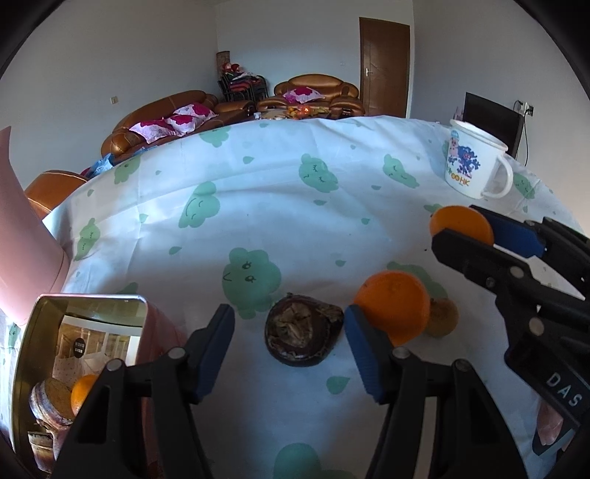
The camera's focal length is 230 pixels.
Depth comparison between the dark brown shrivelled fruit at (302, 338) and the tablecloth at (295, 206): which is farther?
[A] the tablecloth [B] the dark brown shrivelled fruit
A

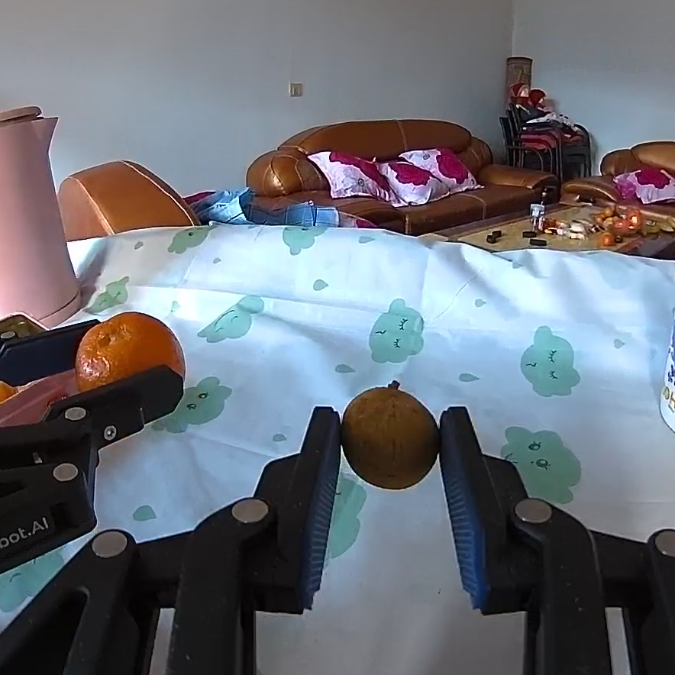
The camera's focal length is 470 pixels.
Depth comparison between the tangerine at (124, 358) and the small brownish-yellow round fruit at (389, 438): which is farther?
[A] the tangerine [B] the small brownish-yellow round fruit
A

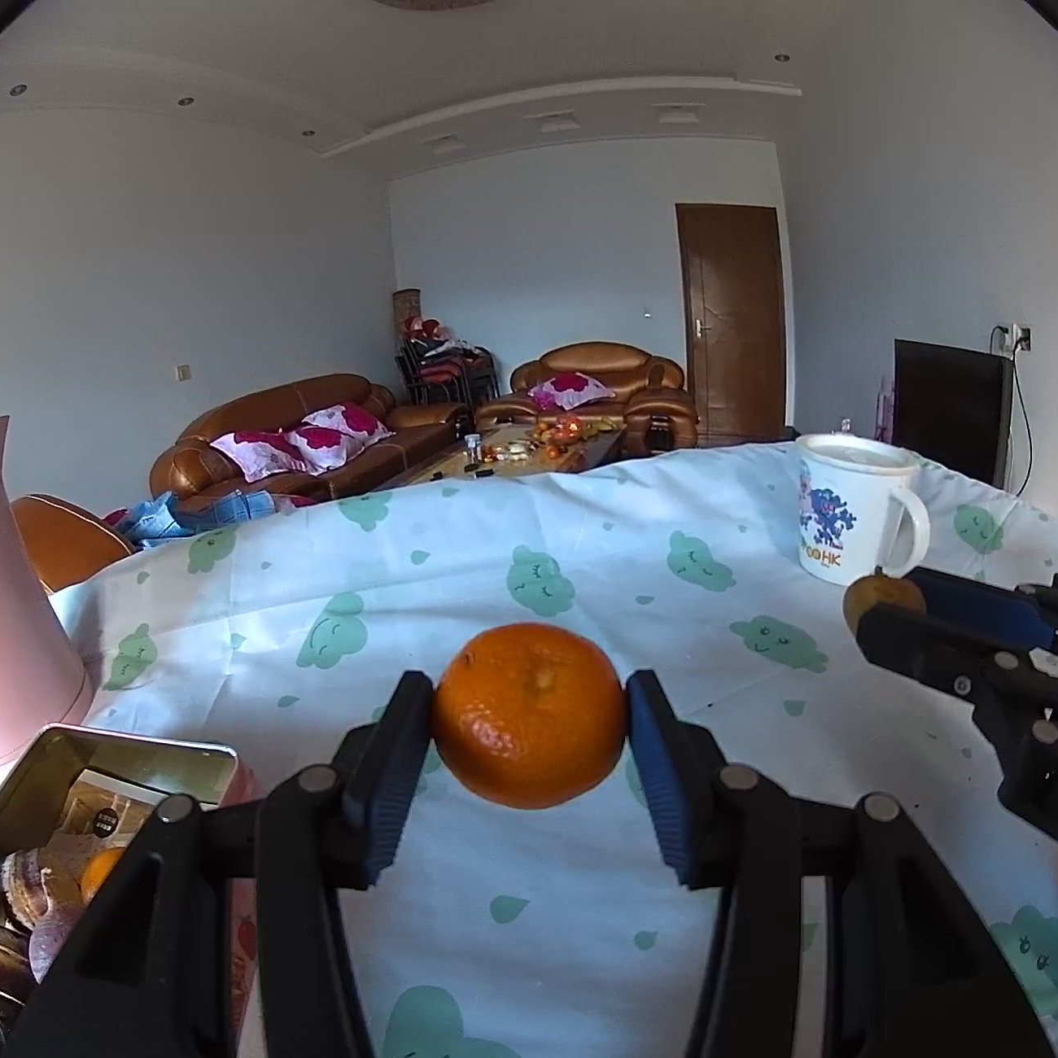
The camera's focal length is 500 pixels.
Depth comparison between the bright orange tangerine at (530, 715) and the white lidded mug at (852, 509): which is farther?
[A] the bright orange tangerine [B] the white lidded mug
B

